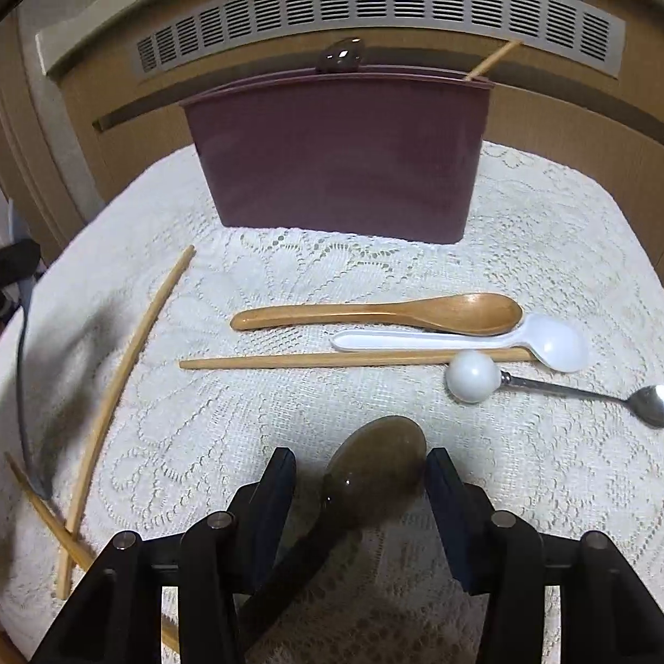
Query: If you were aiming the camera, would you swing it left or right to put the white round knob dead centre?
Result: right
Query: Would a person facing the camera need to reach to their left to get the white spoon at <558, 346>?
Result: yes
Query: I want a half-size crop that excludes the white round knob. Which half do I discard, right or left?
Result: right
